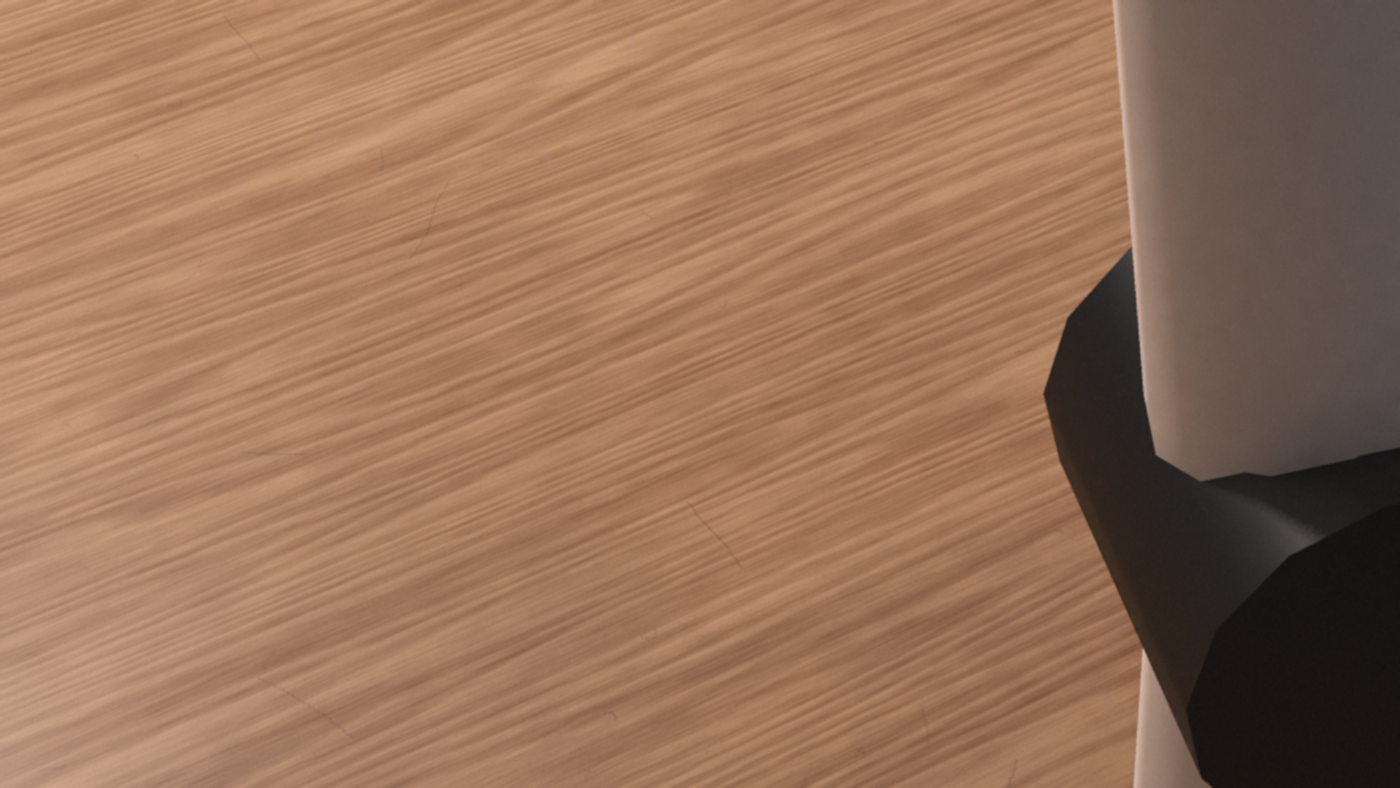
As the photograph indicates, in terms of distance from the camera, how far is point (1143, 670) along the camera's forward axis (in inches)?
21.17

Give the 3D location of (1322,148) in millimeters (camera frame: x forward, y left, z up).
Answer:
(431, -84, 33)

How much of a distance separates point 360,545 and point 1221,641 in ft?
1.154

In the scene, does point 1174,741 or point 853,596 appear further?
point 853,596

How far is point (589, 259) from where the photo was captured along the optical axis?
869 mm

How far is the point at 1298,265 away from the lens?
1.459ft

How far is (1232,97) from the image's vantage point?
43.0cm

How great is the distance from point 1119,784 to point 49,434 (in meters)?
0.293

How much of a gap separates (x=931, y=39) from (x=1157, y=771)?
44.7cm

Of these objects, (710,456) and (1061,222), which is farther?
(1061,222)

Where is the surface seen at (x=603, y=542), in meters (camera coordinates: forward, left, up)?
(0.779, 0.024, -0.036)

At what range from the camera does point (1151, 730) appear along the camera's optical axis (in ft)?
1.744

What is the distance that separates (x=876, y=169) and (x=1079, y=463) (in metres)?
0.386

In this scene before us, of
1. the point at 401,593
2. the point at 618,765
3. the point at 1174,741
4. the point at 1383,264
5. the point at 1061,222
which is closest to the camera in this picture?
the point at 1383,264

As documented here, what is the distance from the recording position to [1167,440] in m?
0.487

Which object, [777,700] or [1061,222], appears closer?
[777,700]

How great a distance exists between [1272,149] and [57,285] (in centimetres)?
50.5

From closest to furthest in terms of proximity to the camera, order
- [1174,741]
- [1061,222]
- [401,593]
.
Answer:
[1174,741] → [401,593] → [1061,222]

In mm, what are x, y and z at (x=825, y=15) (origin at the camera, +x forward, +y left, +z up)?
(960, -38, 114)

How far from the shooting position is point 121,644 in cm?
75.7

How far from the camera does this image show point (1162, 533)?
486 mm

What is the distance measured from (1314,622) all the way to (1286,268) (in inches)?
2.25

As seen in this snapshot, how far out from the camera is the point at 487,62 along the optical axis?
94.7 centimetres
